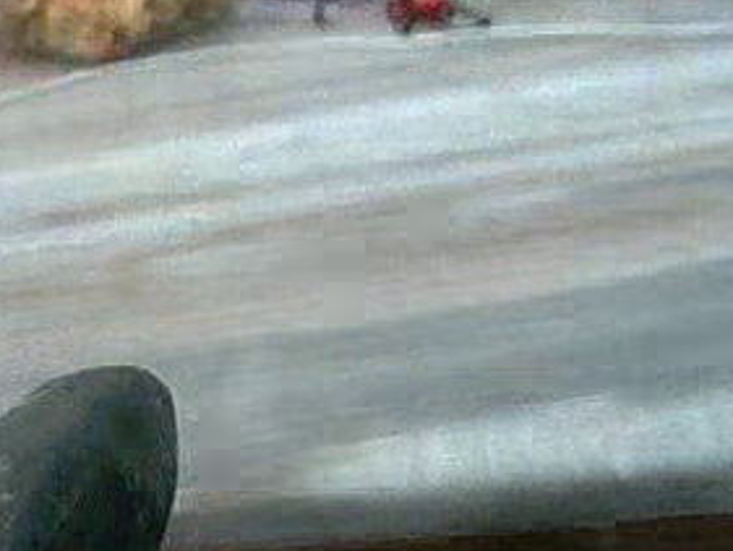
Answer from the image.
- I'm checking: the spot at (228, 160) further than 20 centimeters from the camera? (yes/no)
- Yes.
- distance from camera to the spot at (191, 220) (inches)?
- 15.3 inches.
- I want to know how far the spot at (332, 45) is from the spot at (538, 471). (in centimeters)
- 37.7 centimeters.
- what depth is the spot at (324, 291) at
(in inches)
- 12.8 inches.
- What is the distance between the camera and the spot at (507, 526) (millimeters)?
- 242 millimeters.
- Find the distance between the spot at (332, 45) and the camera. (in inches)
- 22.7 inches.
